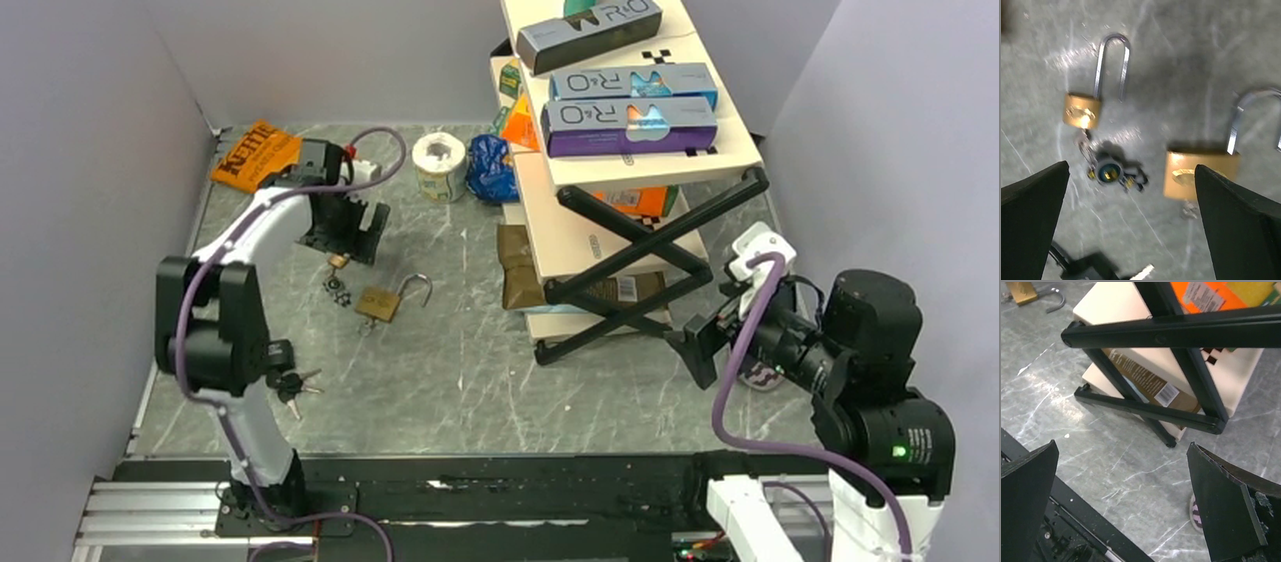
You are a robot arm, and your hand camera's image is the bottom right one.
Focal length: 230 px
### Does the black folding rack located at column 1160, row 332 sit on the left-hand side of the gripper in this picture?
No

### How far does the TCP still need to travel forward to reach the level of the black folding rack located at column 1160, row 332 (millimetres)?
Roughly 97 millimetres ahead of the tips.

